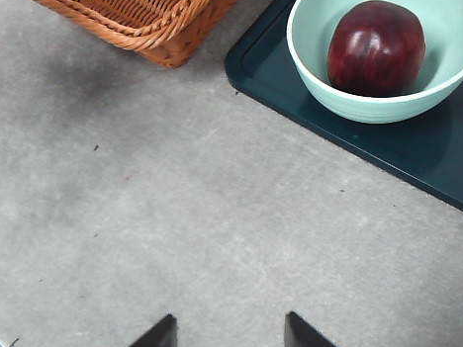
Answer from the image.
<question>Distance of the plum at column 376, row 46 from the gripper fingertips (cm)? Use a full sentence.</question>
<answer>The plum at column 376, row 46 is located 22.1 cm from the end effector's fingertips.</answer>
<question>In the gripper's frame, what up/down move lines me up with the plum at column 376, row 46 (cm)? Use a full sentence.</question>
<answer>The up/down offset of the plum at column 376, row 46 from the tool axis, in the gripper's own frame, is 7.2 cm up.</answer>
